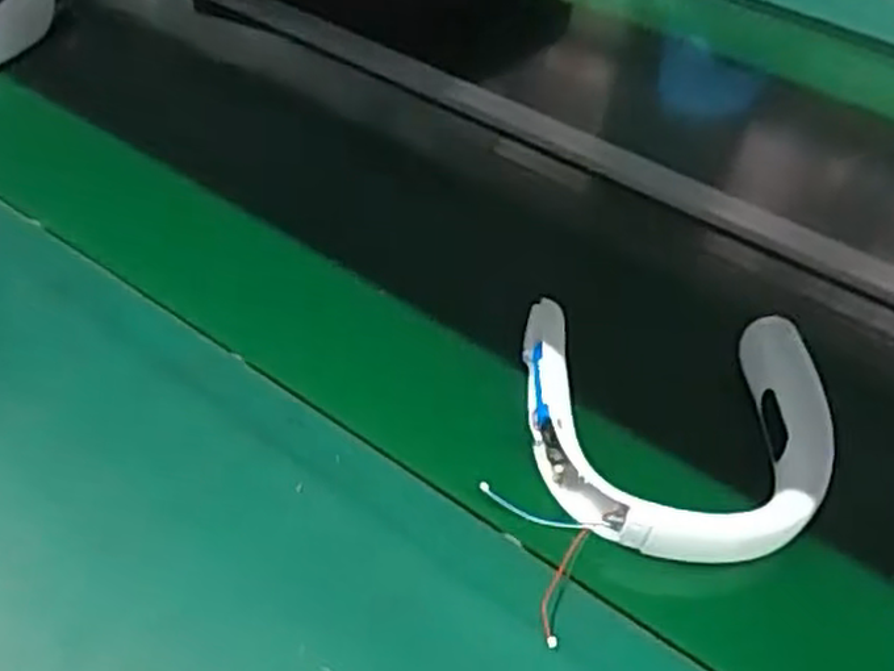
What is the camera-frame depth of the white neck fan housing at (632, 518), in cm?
59.4
